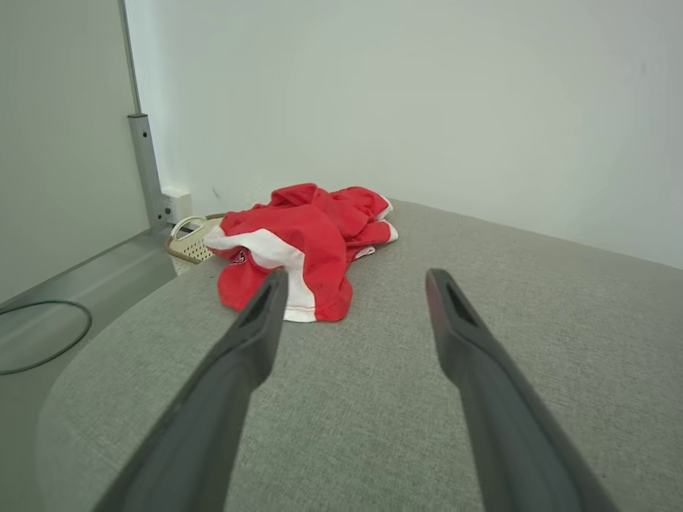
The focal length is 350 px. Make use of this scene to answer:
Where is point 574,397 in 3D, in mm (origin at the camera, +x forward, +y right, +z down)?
(230, 157, 96)

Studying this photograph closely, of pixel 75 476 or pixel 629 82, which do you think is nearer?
pixel 75 476

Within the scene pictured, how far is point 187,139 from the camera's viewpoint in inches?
34.47

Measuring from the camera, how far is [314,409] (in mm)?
227

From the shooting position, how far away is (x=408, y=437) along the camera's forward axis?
21.2cm

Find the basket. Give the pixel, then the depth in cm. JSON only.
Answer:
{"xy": [193, 238], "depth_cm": 85.1}

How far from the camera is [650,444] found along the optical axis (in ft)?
0.664

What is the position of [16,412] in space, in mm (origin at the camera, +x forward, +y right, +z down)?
(556, -532, 256)

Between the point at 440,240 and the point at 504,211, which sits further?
the point at 504,211

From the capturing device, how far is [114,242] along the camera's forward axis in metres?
0.842

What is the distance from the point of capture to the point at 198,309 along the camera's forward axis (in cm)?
30.7

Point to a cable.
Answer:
(16, 365)

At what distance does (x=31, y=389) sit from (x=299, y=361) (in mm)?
634

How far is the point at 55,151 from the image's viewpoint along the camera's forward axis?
66.9 cm

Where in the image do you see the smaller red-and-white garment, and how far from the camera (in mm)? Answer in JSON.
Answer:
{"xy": [294, 241], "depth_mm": 305}

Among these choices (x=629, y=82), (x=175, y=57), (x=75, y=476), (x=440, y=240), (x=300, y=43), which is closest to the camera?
(x=75, y=476)

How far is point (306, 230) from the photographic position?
30.6cm

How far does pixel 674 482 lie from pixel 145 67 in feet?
3.507

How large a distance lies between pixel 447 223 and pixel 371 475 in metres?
0.340

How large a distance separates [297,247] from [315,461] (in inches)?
6.49
